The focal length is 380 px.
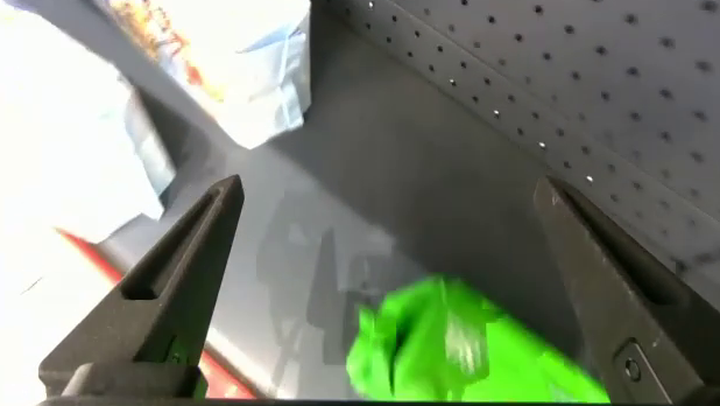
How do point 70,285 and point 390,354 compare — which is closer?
point 390,354

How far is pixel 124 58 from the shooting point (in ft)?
1.06

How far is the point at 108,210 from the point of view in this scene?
24.7cm

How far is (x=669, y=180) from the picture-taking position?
299 millimetres

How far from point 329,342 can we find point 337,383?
0.03m

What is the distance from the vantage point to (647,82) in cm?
26.3

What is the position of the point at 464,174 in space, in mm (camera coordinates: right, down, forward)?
(92, -25, 344)

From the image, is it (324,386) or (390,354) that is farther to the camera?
(324,386)

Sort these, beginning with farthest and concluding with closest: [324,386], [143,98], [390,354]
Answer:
[143,98] > [324,386] > [390,354]

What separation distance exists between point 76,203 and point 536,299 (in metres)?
0.33

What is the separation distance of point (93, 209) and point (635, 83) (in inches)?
14.53

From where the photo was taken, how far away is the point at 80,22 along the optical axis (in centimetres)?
33.2

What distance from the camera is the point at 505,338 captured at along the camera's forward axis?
0.594ft

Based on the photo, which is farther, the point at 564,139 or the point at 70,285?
the point at 564,139

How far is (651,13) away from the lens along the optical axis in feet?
0.78

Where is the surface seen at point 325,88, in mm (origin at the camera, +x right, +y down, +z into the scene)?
(-32, -105, 350)

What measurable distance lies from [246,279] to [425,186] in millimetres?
164

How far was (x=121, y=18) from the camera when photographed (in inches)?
11.88

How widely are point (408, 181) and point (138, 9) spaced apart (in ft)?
0.78

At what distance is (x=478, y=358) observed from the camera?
17.2 cm

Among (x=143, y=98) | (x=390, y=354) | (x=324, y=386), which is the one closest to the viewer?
(x=390, y=354)

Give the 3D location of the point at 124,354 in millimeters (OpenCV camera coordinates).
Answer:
(-42, 27, 68)

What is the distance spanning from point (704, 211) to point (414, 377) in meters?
0.29
